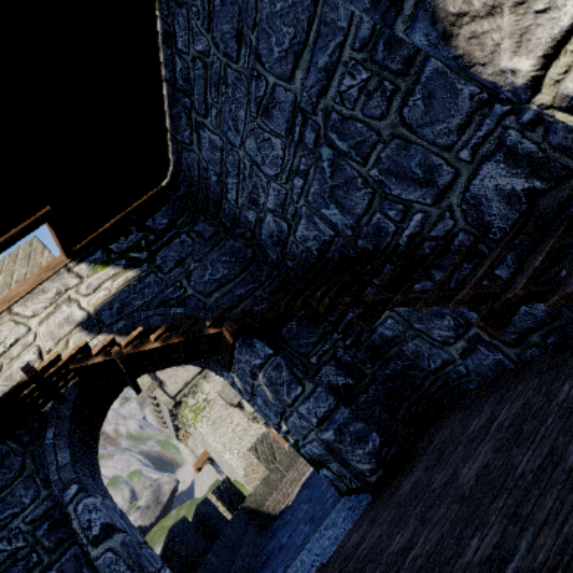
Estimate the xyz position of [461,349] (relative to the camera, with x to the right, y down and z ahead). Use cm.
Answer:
(213, 75, 632)

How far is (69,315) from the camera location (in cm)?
721

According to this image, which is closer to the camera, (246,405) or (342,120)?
(342,120)

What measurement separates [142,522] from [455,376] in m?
80.8

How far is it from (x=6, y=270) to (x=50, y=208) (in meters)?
3.70

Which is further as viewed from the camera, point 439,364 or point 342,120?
point 439,364

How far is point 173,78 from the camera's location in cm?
642

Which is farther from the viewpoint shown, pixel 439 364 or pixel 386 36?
pixel 439 364

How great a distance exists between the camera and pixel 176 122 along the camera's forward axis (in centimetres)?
719

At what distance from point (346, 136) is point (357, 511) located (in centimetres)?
526

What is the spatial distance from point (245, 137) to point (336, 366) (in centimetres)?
374

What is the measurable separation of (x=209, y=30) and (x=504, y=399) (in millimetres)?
5206

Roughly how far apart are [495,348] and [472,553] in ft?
9.22

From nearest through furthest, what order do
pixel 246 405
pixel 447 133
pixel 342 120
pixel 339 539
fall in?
pixel 447 133
pixel 342 120
pixel 339 539
pixel 246 405

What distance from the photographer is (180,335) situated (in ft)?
20.9

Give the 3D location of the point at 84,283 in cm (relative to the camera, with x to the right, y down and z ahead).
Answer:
(-338, -6, 749)

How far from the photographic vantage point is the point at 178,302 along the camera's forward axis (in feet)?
25.0

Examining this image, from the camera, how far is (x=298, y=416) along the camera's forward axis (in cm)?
731

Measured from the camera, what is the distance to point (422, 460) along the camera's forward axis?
626cm

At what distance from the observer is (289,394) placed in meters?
7.08

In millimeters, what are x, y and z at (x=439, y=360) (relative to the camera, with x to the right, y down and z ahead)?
(2010, 955, 6813)

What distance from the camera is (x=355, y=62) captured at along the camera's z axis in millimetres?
4347

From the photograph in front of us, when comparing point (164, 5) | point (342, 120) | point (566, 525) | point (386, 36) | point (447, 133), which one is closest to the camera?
point (566, 525)
